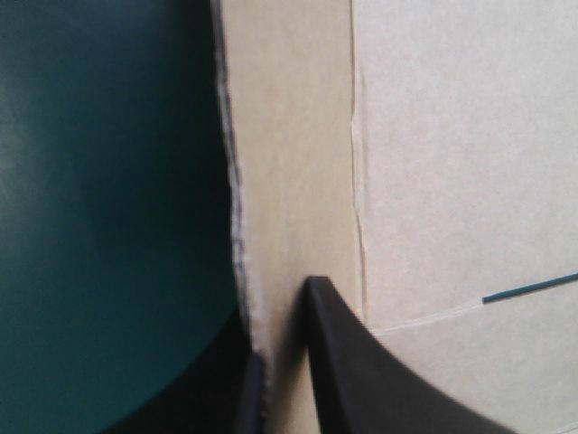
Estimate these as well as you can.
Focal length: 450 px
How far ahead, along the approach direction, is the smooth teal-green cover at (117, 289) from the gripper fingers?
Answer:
3.7 centimeters
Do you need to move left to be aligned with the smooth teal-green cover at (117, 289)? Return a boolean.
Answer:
true
